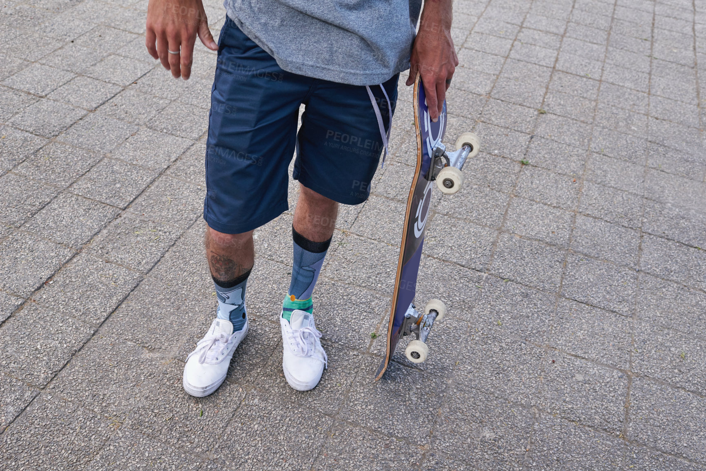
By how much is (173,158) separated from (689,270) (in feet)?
10.8

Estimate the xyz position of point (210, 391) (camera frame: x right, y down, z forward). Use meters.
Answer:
(-0.62, 0.68, 2.42)

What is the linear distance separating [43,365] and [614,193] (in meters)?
3.57

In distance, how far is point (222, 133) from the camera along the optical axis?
78.3 inches

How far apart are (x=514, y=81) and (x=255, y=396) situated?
12.3 ft

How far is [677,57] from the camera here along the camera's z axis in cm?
575

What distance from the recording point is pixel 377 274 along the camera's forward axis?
3109 mm

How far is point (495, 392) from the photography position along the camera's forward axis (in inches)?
102

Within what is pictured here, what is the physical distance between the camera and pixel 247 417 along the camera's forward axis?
2383 mm

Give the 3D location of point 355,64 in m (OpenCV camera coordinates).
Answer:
(0.01, -0.58, 1.91)

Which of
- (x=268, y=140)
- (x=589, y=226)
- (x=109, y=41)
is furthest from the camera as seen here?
(x=109, y=41)

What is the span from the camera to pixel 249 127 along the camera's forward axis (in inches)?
77.3

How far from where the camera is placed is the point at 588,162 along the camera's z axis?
414 centimetres

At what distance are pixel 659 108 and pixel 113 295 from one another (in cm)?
461

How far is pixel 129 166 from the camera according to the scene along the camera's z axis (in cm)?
356

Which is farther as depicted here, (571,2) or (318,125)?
(571,2)

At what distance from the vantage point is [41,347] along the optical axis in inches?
99.9

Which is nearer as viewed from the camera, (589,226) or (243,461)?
(243,461)

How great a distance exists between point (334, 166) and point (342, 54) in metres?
0.45

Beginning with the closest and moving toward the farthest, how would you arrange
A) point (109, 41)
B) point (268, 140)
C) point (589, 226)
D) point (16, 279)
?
point (268, 140) < point (16, 279) < point (589, 226) < point (109, 41)

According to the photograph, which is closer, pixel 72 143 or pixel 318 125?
pixel 318 125

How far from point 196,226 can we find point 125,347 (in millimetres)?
878

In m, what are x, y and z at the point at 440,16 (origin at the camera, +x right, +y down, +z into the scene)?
(0.32, -0.79, 2.02)
